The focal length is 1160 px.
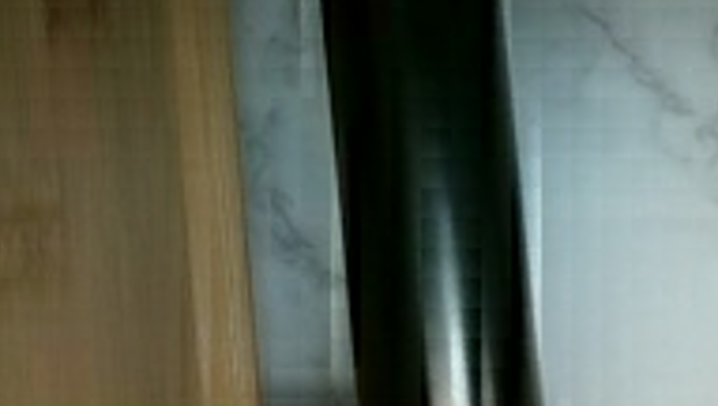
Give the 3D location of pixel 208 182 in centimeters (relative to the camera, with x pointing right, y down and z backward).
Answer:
(-2.6, -0.4, -20.4)

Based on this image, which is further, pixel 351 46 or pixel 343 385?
pixel 343 385

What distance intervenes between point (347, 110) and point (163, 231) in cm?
6.4

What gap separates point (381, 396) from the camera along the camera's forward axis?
130 mm

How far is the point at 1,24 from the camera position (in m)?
0.136

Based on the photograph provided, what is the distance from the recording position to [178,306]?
0.622ft

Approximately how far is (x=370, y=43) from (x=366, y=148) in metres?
0.012

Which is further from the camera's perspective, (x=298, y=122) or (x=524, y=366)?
(x=298, y=122)

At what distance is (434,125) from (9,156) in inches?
1.96

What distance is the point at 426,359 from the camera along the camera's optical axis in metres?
0.129

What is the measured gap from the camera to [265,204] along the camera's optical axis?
0.223 m

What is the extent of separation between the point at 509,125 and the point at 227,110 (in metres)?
0.090

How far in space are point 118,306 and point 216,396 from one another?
0.042m

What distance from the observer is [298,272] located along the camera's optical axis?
222 mm

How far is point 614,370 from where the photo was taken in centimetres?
21.4

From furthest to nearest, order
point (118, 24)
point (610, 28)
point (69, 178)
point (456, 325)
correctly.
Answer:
point (610, 28) → point (118, 24) → point (69, 178) → point (456, 325)

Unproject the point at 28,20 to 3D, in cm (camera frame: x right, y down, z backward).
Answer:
(-4.1, -2.3, -14.3)

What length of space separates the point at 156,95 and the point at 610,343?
0.308 ft

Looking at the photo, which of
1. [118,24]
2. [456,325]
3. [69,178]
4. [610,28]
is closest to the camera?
[456,325]

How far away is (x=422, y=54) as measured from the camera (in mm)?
129

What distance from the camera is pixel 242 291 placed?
211 mm

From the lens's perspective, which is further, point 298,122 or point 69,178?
point 298,122

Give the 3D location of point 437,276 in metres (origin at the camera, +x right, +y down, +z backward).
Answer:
(0.009, 0.008, -0.129)
